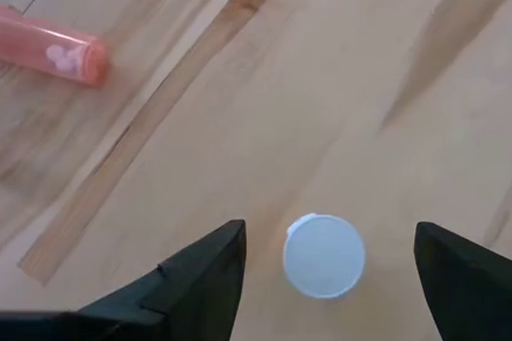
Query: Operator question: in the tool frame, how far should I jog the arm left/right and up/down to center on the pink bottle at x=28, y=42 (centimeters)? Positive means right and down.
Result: -14.3, -5.4
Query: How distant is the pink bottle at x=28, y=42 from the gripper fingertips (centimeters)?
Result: 17.9
